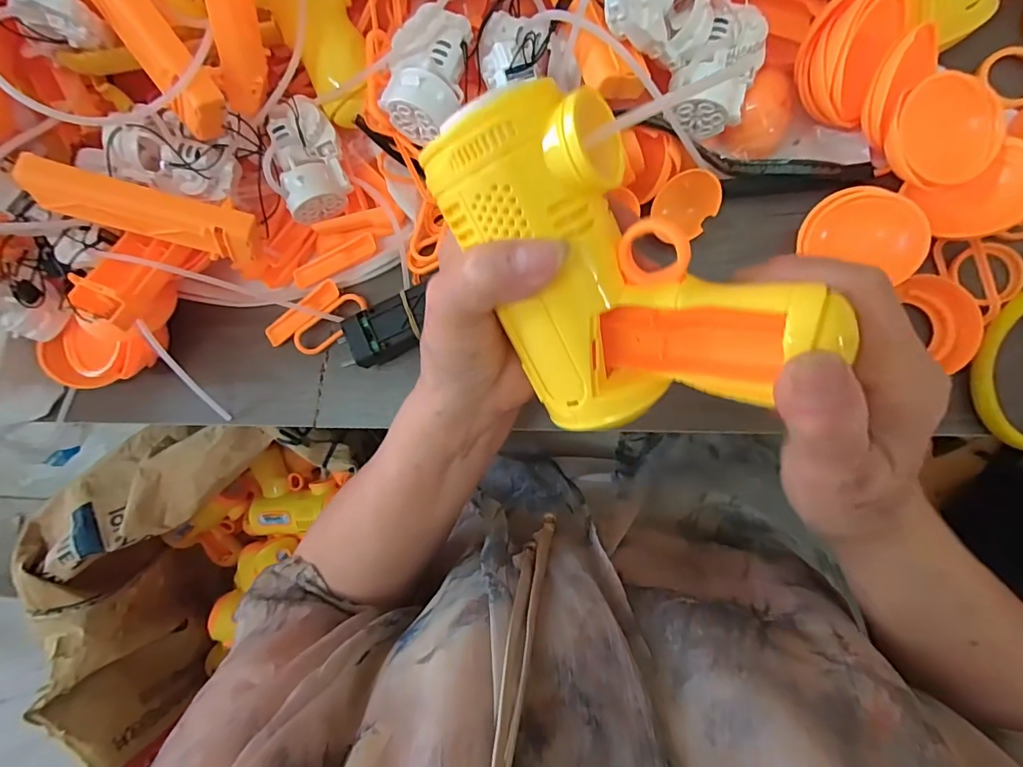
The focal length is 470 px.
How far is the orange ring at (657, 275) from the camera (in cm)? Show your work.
Edge pixels: (617, 251), (691, 251)
Physical span ≈ 2.6 cm
Span in pixels = 691 − 617 = 74 px
Depth = focal length × physical span ÷ span in pixels = 470 × 2.6 ÷ 74 = 16.5 cm
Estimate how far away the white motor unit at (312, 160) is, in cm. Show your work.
Edge pixels: (286, 99), (320, 222)
Physical span ≈ 7.8 cm
Span in pixels = √((320 − 286)² + (222 − 99)²) = 128 px
Depth = focal length × physical span ÷ span in pixels = 470 × 7.8 ÷ 128 = 28.6 cm
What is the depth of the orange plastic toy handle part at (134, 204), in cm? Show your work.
Edge pixels: (12, 170), (257, 245)
Physical span ≈ 14.3 cm
Span in pixels = √((257 − 12)² + (245 − 170)²) = 256 px
Depth = focal length × physical span ÷ span in pixels = 470 × 14.3 ÷ 256 = 26.3 cm
